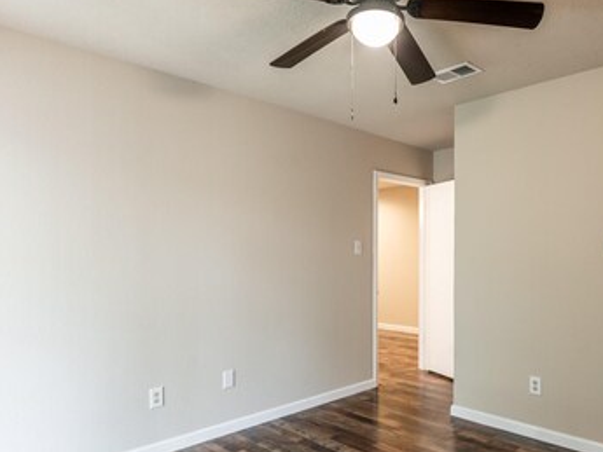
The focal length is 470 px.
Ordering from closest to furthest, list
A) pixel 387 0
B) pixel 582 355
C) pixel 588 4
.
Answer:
1. pixel 387 0
2. pixel 588 4
3. pixel 582 355

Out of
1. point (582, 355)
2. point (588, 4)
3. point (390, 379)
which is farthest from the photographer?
point (390, 379)

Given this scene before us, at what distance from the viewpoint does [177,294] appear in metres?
3.25

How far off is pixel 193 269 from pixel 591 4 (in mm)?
2764

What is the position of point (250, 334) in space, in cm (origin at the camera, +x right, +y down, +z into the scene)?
(-35, 83, 356)

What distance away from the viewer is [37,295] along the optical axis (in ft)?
9.06

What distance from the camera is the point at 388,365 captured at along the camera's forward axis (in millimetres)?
5170

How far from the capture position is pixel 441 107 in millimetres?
3643

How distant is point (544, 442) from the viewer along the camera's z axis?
283 cm

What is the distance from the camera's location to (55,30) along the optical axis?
9.08 feet

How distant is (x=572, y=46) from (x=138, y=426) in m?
3.44

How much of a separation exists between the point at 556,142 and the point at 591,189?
0.41 metres

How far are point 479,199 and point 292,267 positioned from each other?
61.7 inches

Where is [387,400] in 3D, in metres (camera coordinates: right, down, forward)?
(0.77, 1.55, 3.94)

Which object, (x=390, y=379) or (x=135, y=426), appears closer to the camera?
(x=135, y=426)

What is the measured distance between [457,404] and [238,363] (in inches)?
67.4

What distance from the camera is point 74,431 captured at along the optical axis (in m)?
2.81

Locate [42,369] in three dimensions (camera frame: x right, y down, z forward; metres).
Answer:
(-1.38, 0.80, 2.74)

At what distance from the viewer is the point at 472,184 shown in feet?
11.3

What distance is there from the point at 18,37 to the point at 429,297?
12.6 feet

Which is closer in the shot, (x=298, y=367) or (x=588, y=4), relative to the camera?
(x=588, y=4)

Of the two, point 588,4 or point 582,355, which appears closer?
point 588,4

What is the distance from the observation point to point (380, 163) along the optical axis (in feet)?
14.8
